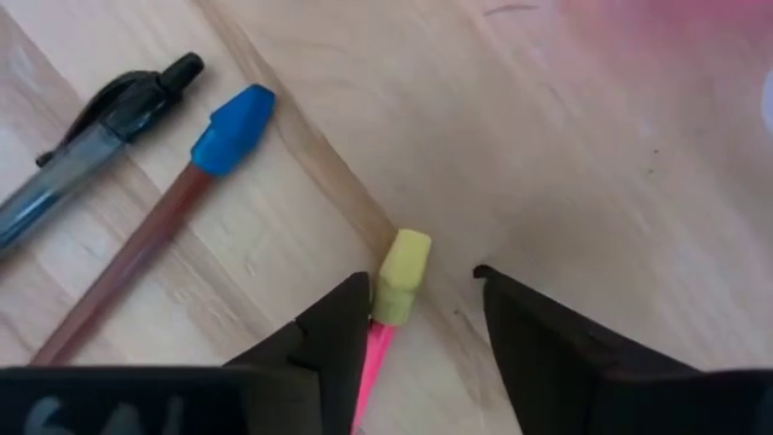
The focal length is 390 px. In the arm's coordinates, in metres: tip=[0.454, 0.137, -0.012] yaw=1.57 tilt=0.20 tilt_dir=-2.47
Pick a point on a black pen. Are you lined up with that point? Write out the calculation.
Black pen: at (138, 97)
Going straight down, the gripper lands at: (426, 285)
Gap right in the image ≈ -0.063 m
Gap up in the image ≈ 0.049 m
Image right, in the arm's axes = (cos(yaw), sin(yaw)) = (cos(1.57), sin(1.57)) = (0.001, 1.000)
Image up, in the arm's axes = (-sin(yaw), cos(yaw)) = (-1.000, 0.001)
Move = gap right × image right + gap up × image up = -0.063 × (0.001, 1.000) + 0.049 × (-1.000, 0.001) = (-0.049, -0.063) m
Goal = tip + move = (0.454, 0.137) + (-0.049, -0.063) = (0.405, 0.074) m
Distance to move = √((-0.049)² + (-0.063)²) = 0.080 m
Lined up (within 0.02 m)? 0.080 ≥ 0.02, so no
